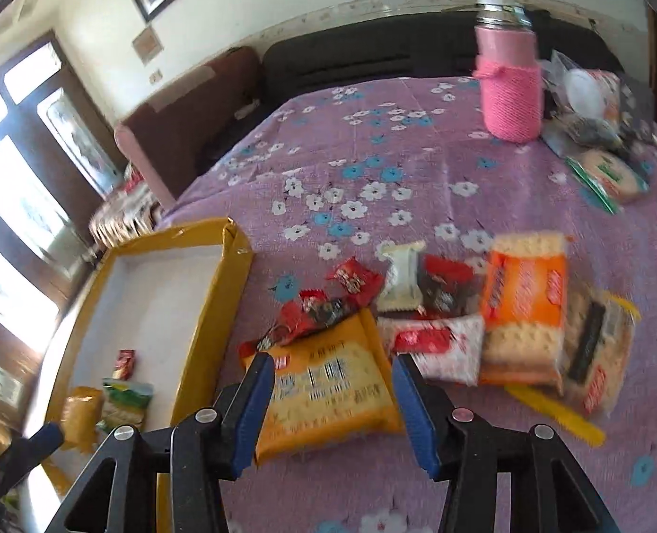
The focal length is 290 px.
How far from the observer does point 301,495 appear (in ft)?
0.452

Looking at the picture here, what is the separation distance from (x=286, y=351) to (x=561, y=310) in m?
0.169

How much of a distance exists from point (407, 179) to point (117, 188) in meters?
2.912

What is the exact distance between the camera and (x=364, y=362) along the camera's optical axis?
0.157 metres

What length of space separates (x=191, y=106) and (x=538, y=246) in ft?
4.860

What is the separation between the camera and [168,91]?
3.388 ft

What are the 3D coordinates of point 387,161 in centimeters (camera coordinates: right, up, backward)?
(6.1, 11.1, -28.8)

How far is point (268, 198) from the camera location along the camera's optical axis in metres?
0.328

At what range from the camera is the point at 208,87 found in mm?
1192

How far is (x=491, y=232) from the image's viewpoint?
21.2 centimetres

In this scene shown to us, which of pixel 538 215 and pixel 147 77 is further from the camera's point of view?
pixel 147 77

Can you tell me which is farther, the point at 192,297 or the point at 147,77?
the point at 147,77

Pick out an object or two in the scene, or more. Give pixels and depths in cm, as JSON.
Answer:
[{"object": "orange-yellow biscuit pack", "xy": [327, 393], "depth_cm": 15.0}, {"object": "pink-sleeved flask", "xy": [509, 86], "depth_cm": 22.8}, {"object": "orange cracker pack", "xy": [523, 309], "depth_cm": 14.1}, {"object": "tray", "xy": [213, 318], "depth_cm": 20.9}, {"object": "red-white pack", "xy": [436, 342], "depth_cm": 14.9}]

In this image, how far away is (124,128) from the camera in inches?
35.85

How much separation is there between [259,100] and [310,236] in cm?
154.6

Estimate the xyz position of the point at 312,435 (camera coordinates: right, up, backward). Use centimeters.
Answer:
(-0.9, -9.0, -13.7)

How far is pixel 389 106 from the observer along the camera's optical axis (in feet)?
1.389

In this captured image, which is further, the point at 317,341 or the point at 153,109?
the point at 153,109
